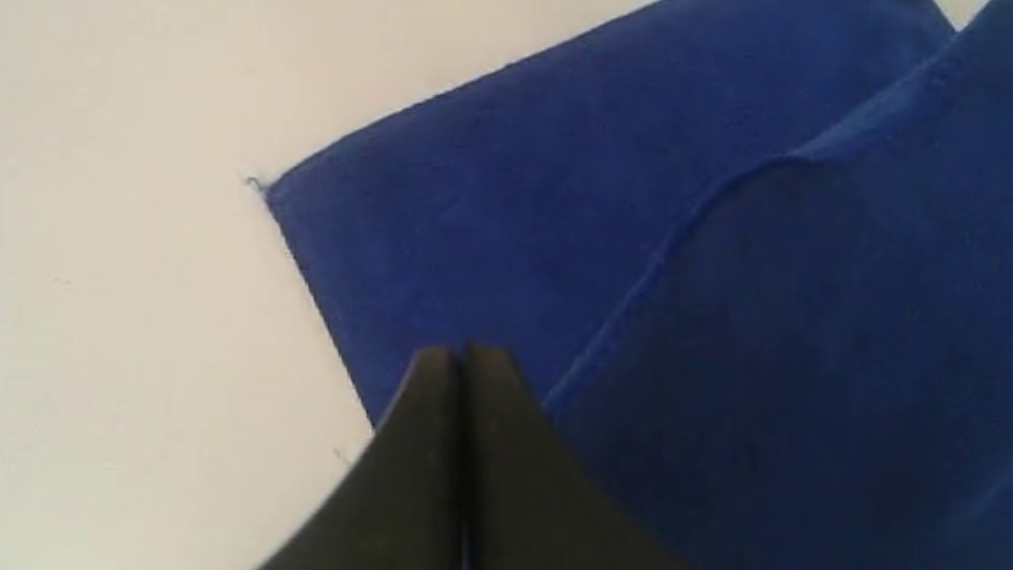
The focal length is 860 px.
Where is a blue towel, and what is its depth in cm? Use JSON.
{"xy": [496, 214], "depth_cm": 33.0}
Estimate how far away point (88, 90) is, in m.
0.374
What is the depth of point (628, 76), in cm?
35.8
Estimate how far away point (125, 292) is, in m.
0.335
